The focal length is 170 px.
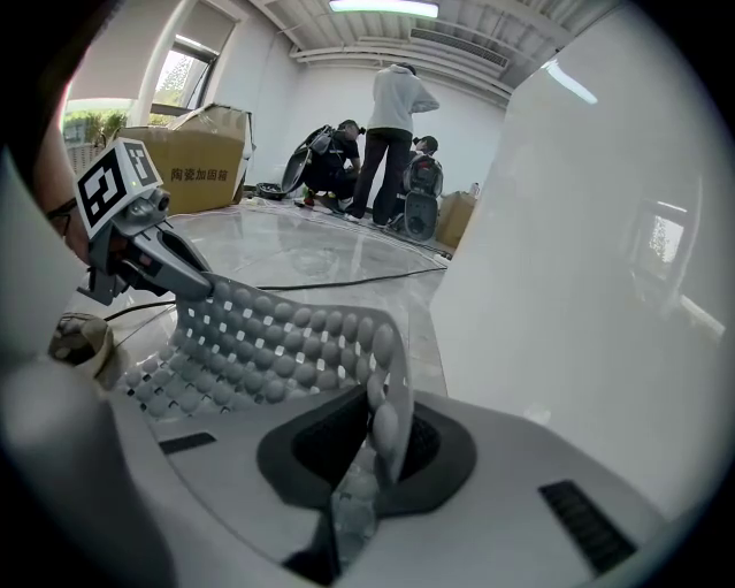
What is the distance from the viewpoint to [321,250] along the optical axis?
58.8cm

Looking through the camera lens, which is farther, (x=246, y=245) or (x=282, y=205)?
(x=282, y=205)

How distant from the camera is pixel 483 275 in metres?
0.238

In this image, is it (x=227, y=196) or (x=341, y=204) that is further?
(x=341, y=204)

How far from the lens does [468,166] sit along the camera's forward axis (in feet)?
6.828

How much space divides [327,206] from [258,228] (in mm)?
1141

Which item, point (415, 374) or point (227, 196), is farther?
point (227, 196)

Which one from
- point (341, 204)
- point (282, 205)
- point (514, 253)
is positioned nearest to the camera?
point (514, 253)

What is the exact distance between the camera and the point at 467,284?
0.282 m

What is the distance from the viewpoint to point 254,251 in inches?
17.83

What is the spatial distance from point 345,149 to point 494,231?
1889 millimetres

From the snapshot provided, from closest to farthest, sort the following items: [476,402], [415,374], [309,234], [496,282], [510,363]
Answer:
1. [510,363]
2. [476,402]
3. [496,282]
4. [415,374]
5. [309,234]

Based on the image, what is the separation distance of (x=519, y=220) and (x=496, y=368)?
0.625 ft

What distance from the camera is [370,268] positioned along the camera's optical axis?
1.838 feet

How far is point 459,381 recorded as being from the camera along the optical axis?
0.676ft

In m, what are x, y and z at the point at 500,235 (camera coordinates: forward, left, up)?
(0.216, -0.199, 0.089)

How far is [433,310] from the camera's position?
409mm

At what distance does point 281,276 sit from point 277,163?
283.0cm

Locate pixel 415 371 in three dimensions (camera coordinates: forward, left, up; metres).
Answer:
(0.250, -0.075, -0.119)

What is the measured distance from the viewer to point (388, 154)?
1.202 m

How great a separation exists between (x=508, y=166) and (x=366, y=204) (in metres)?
1.308

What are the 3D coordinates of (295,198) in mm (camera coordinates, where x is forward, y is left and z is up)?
(1973, 922, 1220)

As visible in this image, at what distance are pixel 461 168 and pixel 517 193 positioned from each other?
9.466 ft
